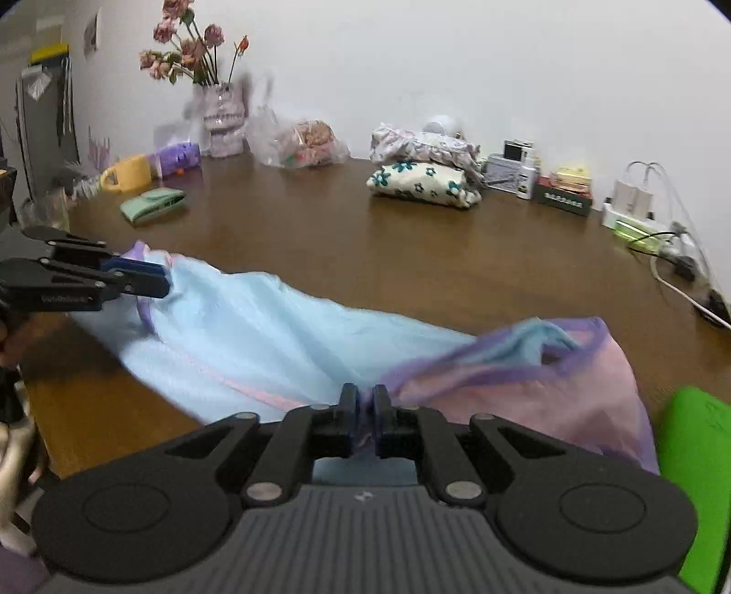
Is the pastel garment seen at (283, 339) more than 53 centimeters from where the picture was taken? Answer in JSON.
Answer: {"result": false}
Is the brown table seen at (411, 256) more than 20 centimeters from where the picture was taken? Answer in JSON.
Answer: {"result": true}
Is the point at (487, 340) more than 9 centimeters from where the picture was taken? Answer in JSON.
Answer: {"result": true}
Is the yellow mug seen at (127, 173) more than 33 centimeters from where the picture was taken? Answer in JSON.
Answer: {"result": true}
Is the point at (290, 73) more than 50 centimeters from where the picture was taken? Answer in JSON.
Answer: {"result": true}
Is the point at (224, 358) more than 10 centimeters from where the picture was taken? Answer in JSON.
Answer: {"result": true}
